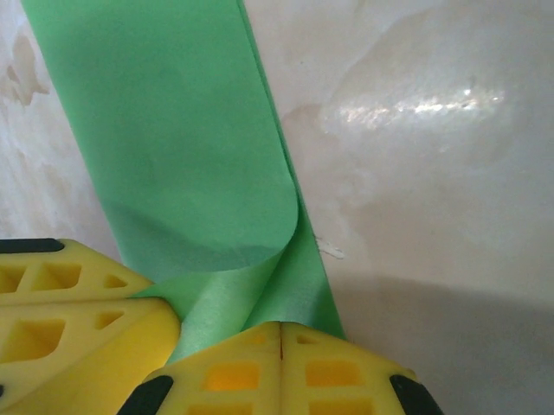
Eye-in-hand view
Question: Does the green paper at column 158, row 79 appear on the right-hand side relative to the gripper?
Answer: No.

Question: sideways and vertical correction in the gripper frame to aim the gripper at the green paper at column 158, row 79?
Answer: Left: 3.5 cm / up: 6.4 cm.

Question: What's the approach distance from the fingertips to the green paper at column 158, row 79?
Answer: About 3.7 cm.

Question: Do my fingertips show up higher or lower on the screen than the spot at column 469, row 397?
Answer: Higher.

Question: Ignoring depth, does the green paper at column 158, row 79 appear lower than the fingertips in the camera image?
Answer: No.

